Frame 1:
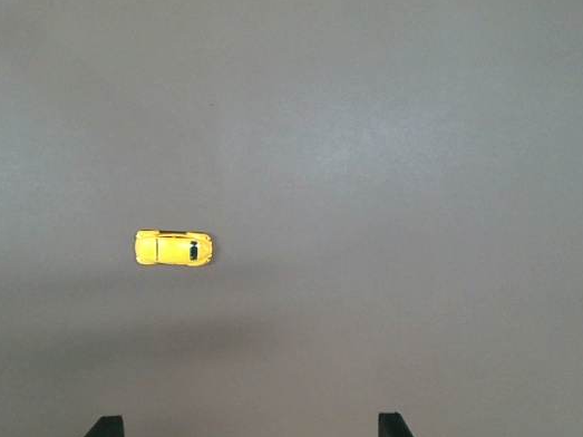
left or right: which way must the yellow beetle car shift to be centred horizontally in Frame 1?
right
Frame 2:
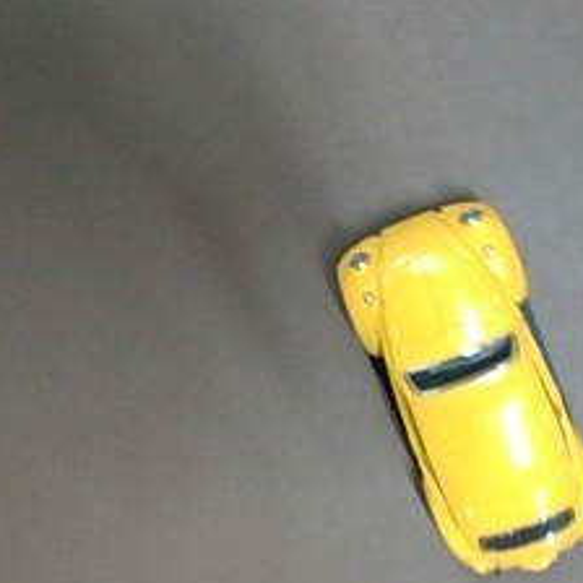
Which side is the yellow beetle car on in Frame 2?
right
